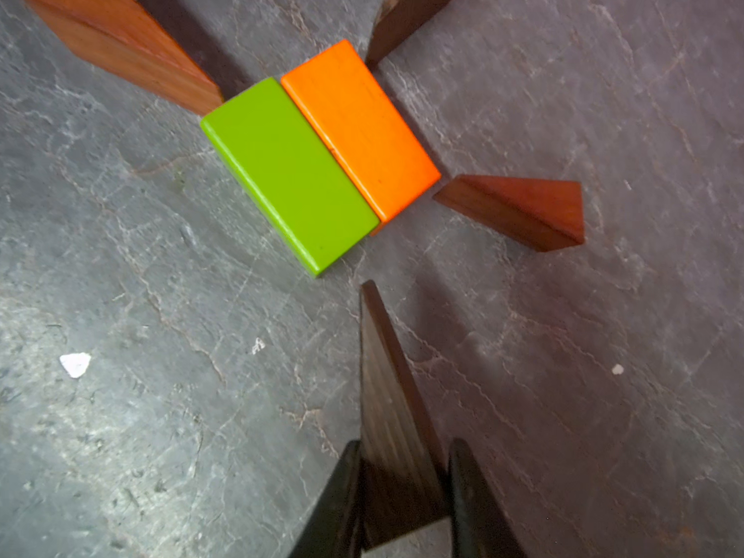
A straight line from the orange block at 338,95 to the green block at 272,149 would be 3.0cm long.
From the image, the width of the green block at 272,149 is estimated at 3.0cm.
The breadth of the orange block at 338,95 is about 2.9cm.
